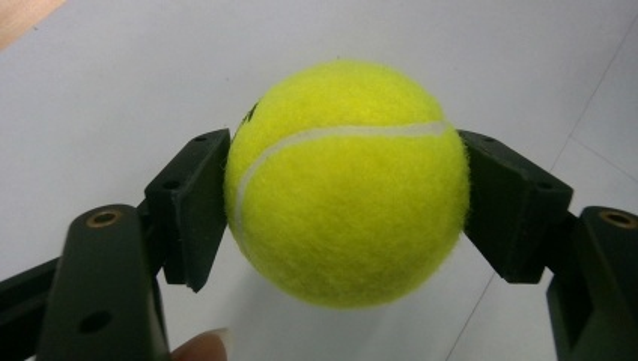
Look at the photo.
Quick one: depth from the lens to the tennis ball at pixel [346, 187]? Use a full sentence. The distance between the lens and the tennis ball at pixel [346, 187] is 0.066 m.
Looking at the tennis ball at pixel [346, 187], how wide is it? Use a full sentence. The true width of the tennis ball at pixel [346, 187] is 0.058 m.
